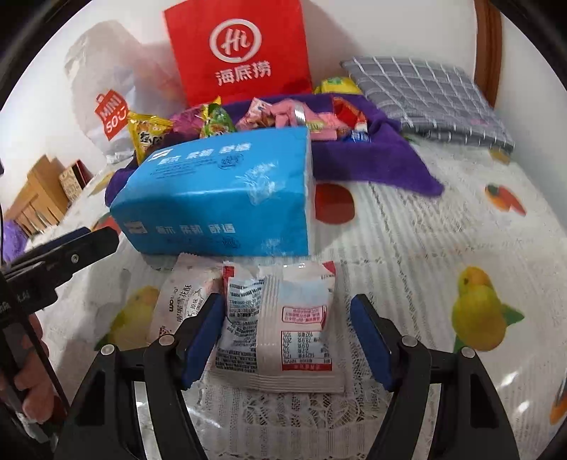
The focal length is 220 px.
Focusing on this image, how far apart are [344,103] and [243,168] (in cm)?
18.2

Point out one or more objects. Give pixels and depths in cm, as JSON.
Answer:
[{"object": "white snack packet", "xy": [283, 329], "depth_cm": 9.4}]

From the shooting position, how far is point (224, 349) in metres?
0.096

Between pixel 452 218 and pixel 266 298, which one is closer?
pixel 266 298

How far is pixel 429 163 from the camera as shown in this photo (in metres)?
0.207

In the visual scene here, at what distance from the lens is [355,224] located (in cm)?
16.1

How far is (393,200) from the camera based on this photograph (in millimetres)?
172

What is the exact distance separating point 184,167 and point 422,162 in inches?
7.87

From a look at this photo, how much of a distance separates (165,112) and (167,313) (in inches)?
15.30

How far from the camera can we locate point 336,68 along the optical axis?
1.139 feet

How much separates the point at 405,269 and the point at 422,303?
0.027 m

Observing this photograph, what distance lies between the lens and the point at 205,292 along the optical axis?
0.117 meters

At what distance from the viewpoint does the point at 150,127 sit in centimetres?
20.1

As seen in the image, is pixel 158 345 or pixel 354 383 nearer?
pixel 158 345

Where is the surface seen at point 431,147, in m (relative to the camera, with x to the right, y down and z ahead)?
(0.198, -0.130, 0.233)

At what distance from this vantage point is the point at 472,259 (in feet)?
0.409

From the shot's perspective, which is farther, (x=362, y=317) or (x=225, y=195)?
(x=225, y=195)

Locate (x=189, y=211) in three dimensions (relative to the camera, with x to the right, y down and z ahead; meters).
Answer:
(-0.061, -0.019, 0.124)
